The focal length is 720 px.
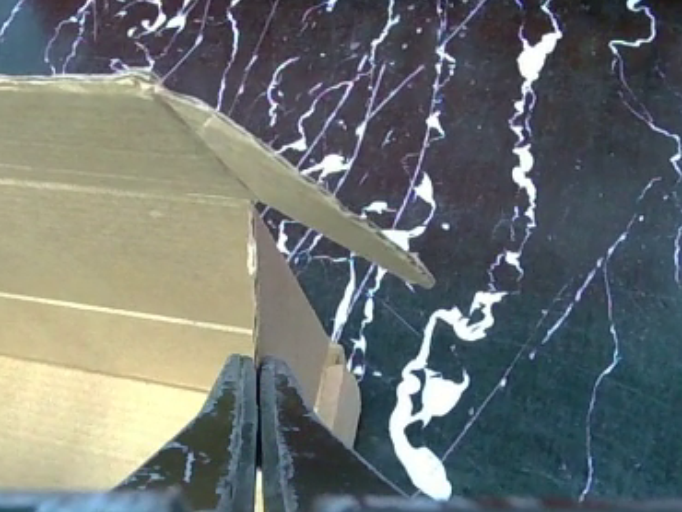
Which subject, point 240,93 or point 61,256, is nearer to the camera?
point 61,256

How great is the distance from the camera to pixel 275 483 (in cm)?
8.4

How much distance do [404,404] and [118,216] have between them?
0.448 feet

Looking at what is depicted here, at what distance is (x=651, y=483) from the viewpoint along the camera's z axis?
237mm

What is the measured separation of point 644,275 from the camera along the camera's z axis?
26.9 centimetres

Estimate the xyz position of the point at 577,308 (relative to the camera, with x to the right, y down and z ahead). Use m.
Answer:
(0.084, 0.019, 0.267)

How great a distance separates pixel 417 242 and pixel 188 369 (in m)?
0.102

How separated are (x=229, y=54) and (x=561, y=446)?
0.754 feet

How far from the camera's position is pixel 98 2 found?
1.248 ft

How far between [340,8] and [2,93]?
0.846ft

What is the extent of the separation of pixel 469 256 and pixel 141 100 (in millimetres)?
190

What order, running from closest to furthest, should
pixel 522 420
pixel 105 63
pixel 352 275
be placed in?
pixel 522 420, pixel 352 275, pixel 105 63

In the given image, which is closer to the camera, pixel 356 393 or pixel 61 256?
pixel 61 256

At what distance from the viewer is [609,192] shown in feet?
0.942

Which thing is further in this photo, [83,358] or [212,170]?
[83,358]

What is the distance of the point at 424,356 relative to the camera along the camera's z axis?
0.872 feet

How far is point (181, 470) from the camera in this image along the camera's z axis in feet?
0.284

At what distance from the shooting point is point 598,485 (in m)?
0.238

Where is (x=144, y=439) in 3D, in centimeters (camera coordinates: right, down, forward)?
(-7.4, 6.9, 26.4)

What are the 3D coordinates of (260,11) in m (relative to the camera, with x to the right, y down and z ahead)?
(-0.040, -0.120, 0.359)

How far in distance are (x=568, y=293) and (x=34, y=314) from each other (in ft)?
0.623

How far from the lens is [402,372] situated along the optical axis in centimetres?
26.4

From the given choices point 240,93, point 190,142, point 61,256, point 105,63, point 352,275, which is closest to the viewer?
point 190,142
